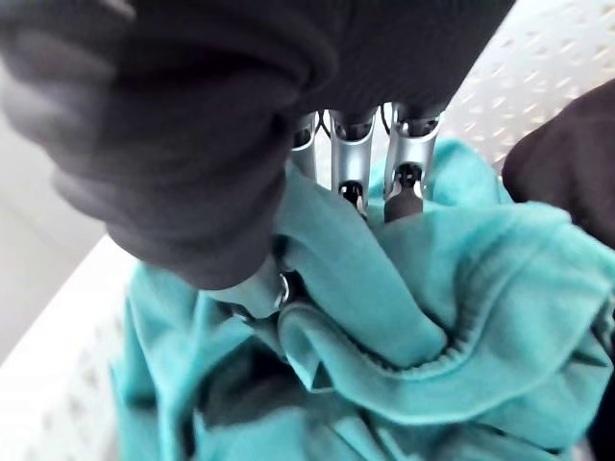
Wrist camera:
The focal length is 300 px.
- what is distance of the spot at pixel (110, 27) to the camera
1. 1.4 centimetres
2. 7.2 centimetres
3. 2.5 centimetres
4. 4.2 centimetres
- 4
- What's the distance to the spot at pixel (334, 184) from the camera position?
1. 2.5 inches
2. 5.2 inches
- 2
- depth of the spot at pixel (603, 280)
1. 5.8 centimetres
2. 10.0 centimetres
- 2
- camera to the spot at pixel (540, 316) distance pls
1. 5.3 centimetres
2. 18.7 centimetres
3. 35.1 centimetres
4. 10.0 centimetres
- 4
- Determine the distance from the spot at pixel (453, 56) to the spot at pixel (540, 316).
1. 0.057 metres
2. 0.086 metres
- 2
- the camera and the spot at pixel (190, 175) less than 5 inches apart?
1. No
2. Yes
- 2
